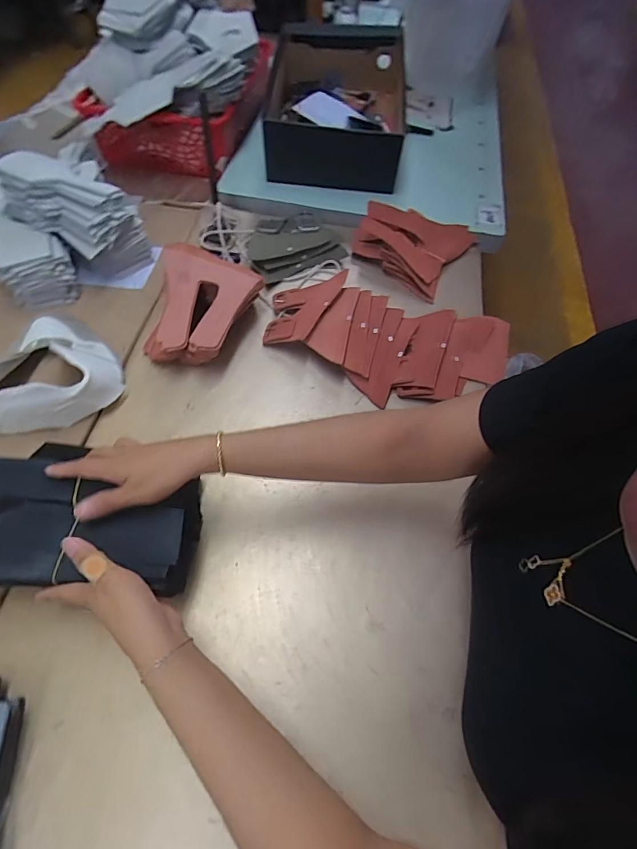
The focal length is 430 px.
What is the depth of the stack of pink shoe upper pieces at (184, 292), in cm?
64.6
